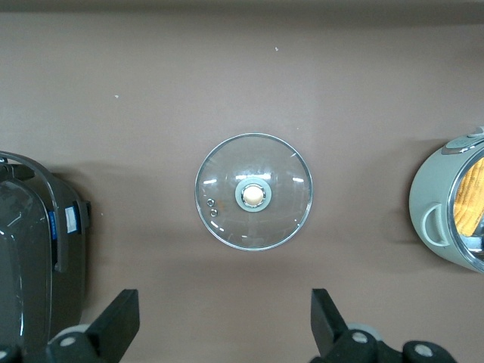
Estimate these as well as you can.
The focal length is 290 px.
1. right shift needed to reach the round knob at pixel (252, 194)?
yes
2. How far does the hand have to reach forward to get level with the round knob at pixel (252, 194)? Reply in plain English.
About 416 millimetres, forward only.
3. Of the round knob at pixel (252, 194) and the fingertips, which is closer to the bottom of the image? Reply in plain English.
The fingertips are nearer the bottom of the image than the round knob at pixel (252, 194).
